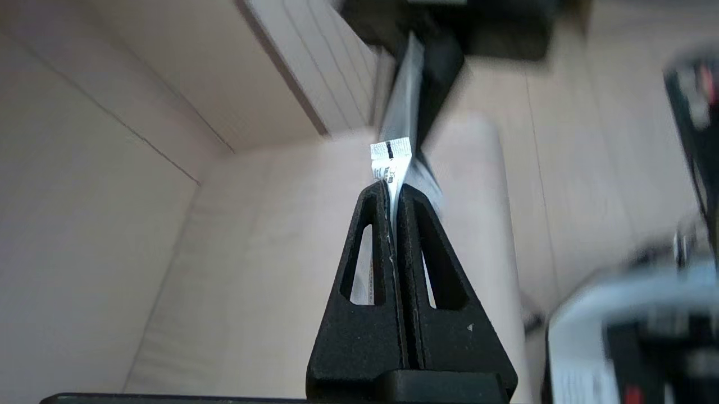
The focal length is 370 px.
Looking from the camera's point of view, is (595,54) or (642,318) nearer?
(642,318)

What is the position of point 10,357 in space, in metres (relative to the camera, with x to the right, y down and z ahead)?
(-0.270, 0.117, 0.277)

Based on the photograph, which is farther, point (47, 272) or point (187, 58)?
point (187, 58)

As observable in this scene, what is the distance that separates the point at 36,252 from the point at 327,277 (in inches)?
9.63

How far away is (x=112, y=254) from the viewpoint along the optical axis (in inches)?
14.07

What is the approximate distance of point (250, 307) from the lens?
346 mm

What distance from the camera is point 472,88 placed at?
1334 mm

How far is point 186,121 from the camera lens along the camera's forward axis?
1.402 feet

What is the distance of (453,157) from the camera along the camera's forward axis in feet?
1.149

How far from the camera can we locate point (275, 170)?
0.431 m

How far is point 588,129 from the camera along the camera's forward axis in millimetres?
1109

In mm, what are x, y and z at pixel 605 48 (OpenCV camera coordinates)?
(838, -541, 1235)

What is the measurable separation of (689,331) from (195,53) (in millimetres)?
925

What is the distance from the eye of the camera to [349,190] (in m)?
0.377

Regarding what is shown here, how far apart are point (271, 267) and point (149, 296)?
145 millimetres

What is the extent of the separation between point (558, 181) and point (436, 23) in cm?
102.7

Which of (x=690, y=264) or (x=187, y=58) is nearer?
(x=187, y=58)
